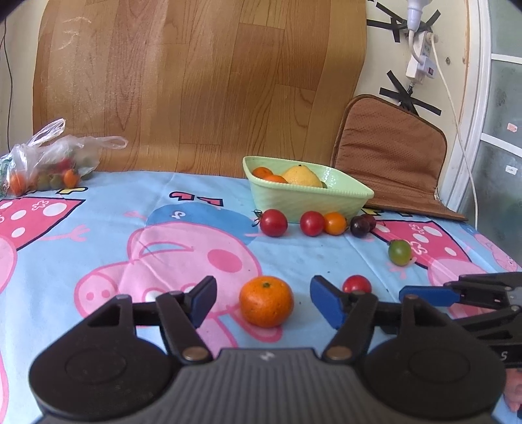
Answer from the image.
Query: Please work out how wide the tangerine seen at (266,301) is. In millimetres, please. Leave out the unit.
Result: 36
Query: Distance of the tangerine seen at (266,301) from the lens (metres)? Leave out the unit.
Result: 0.147
